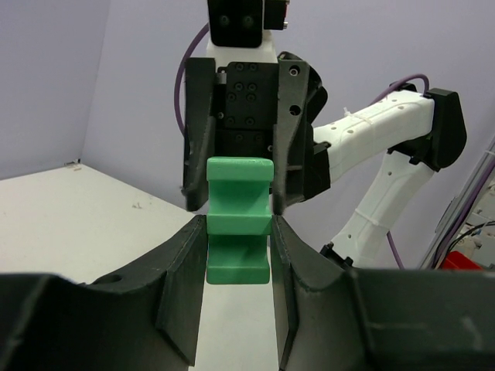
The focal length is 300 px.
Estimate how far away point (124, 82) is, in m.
0.844
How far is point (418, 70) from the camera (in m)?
0.685
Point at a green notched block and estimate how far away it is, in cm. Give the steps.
Location: (240, 214)
Edges: (239, 284), (240, 158)
Size in the image = √((240 - 239)² + (284 - 158)²) = 126 px
Physical size ≈ 6.3 cm
Depth = focal length × physical size / size in the image = 300 × 6.3 / 126 = 15.0 cm
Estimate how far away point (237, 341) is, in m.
0.491
